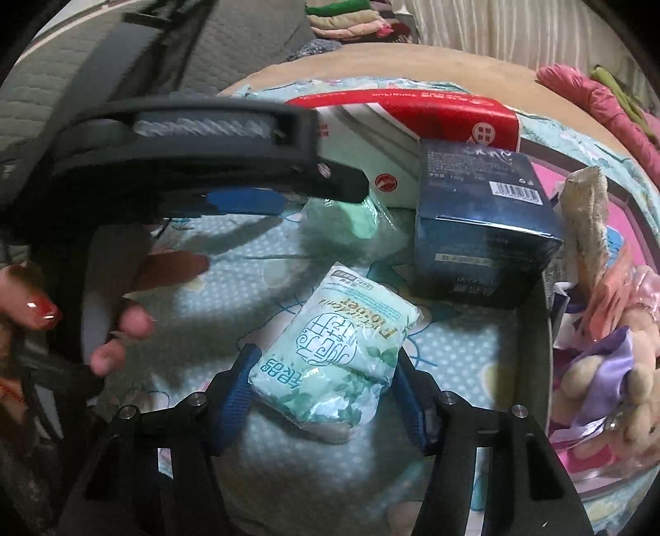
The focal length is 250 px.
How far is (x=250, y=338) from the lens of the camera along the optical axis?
0.483ft

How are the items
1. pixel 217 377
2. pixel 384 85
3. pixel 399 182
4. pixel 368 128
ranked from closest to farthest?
pixel 217 377, pixel 368 128, pixel 399 182, pixel 384 85

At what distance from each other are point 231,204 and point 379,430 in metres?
0.160

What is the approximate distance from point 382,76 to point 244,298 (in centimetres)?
57.7

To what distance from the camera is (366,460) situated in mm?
97

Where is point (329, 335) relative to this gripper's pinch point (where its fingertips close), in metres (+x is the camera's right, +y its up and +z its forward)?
(0.000, 0.016, -0.032)

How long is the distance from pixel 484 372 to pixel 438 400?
0.066 m

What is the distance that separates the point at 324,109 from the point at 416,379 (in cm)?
16.4

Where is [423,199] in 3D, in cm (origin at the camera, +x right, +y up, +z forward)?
(4.3, 3.7, 10.3)

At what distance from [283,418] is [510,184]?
16.5 cm

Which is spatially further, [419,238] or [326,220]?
[326,220]

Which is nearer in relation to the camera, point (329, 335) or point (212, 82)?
point (329, 335)

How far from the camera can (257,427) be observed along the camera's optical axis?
0.373 ft

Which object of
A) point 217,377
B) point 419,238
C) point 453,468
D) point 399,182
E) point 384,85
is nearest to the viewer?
point 453,468

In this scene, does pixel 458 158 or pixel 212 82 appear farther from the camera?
pixel 212 82

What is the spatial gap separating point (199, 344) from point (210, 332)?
12 millimetres

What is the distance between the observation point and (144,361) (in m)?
0.142

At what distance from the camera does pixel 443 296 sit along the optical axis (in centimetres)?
14.3

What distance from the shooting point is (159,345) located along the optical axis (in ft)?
0.484

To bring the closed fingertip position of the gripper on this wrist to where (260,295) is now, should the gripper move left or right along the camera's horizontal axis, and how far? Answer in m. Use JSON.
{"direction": "left", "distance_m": 0.044}

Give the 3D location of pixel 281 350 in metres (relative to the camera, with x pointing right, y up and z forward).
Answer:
(-0.017, -0.027, 0.098)

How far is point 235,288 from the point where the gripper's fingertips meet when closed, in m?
0.083

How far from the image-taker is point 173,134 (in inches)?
1.87

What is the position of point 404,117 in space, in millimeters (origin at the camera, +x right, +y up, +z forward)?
(49, 103, 130)

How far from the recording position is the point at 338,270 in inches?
4.95

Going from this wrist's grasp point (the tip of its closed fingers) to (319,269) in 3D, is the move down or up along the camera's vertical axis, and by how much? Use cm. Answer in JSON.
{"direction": "up", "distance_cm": 4.5}

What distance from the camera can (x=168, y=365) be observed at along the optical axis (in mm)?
138
